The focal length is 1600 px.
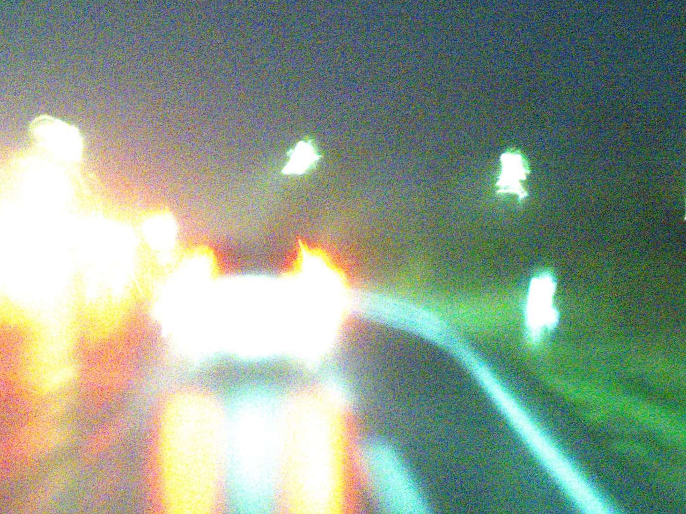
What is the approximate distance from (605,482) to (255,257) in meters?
7.00

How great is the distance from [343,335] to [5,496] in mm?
6869

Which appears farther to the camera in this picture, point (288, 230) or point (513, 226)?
point (513, 226)

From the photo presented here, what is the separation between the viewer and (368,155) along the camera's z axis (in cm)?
6008

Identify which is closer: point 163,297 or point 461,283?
point 163,297

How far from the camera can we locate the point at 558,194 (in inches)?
1690

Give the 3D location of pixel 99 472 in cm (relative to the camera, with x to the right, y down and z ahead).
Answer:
(-155, 136, 1019)

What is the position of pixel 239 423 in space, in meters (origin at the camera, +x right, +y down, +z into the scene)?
(-1.02, 1.63, 15.73)

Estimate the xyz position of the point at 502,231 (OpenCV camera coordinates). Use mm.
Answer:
(4415, -706, 44426)

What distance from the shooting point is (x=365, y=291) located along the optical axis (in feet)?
52.0

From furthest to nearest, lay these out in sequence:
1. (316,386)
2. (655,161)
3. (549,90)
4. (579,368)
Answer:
(549,90) > (655,161) > (579,368) > (316,386)

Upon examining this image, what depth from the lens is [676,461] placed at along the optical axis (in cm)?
1132

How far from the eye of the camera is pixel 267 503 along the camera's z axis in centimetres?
1569

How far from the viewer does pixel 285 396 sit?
52.0ft

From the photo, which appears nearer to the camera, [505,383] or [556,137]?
[505,383]

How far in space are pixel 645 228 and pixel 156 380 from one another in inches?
726

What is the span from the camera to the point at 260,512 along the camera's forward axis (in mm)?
15629

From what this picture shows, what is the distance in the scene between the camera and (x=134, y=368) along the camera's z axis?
15.5 metres

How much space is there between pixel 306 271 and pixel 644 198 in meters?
20.3

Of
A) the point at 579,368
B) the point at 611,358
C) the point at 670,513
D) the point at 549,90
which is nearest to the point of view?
the point at 670,513

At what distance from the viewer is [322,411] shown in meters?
15.7

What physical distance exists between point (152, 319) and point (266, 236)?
1.38 metres

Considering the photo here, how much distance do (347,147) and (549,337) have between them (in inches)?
1496
